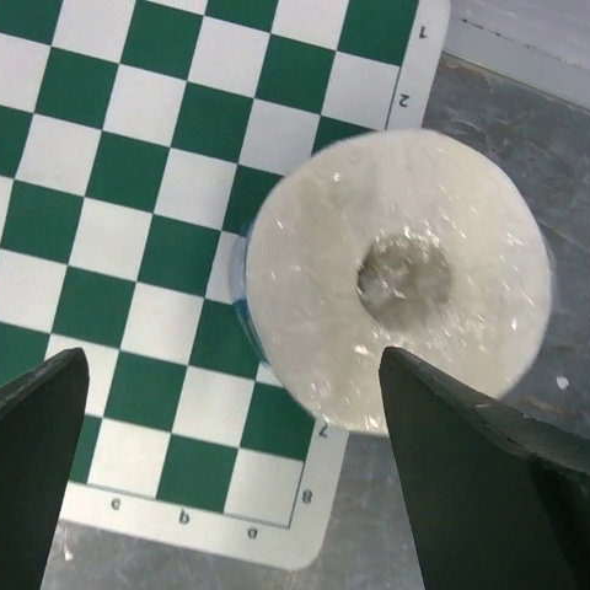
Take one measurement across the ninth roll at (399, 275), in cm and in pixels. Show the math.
Physical span ≈ 11.0 cm
Endpoints: (246, 326), (539, 229)
Span in pixels = sqrt((539 - 246)^2 + (326 - 229)^2) = 309 px
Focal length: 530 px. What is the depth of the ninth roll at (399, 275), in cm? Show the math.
Depth = focal length * physical span / span in pixels = 530 * 11.0 / 309 = 18.9 cm
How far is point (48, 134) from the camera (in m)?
0.278
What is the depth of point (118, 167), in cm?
28.0
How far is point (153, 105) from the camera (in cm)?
28.1
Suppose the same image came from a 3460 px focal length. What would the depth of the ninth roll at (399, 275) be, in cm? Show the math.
Depth = focal length * physical span / span in pixels = 3460 * 11.0 / 309 = 123.2 cm
